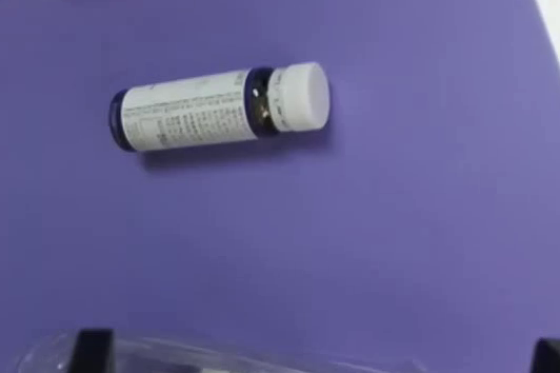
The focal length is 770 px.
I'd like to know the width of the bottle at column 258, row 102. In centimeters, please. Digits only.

2.3

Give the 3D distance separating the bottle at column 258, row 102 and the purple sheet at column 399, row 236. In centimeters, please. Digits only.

6.5

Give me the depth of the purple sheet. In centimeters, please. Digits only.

25.7

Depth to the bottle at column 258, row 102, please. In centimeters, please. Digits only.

25.6

